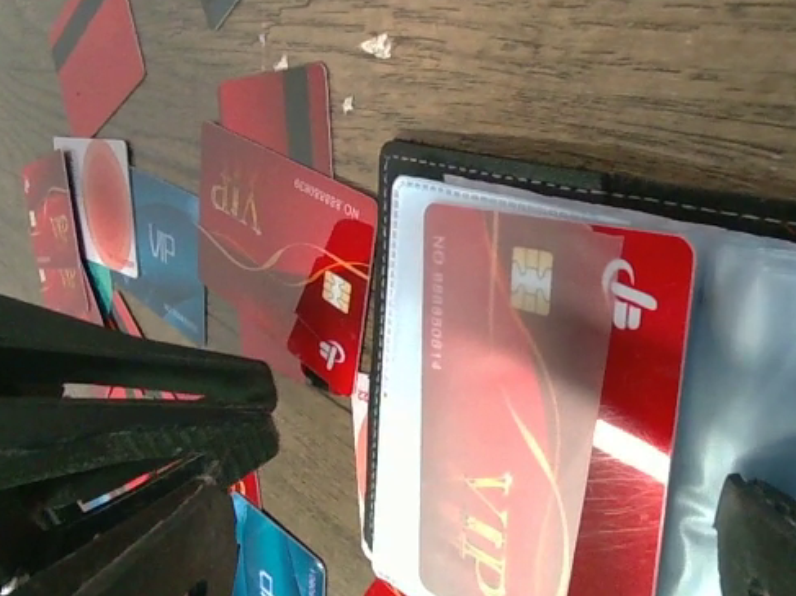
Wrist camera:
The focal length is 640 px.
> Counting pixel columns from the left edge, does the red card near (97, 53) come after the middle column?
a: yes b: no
b
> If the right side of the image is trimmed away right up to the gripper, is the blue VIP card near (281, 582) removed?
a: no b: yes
a
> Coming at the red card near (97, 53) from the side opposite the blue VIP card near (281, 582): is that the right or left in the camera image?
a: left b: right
a
